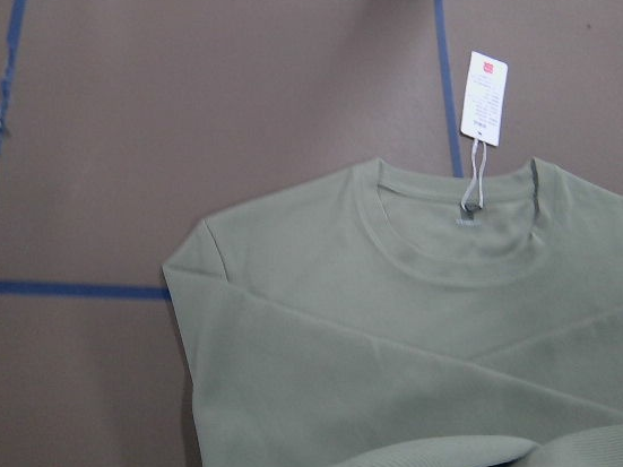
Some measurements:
Operator: Nearer to camera: point 364,442, or point 620,273?
[A] point 364,442
[B] point 620,273
Robot: A
Operator: Would point 72,426 be farther from the viewpoint than point 378,306?
[A] Yes
[B] No
Robot: B
Operator: If I'm looking through this camera, how far away is point 42,425?
[A] 14.1 cm
[B] 35.6 cm
[C] 22.4 cm
Robot: B
Operator: Along the viewing direction, how far away is point 326,459?
[A] 8.4 cm
[B] 38.8 cm
[C] 18.0 cm
[D] 83.5 cm
Robot: B
Operator: Distance of point 414,296 from the lens?
[A] 199.0 cm
[B] 21.2 cm
[C] 94.3 cm
[D] 44.7 cm
Robot: D
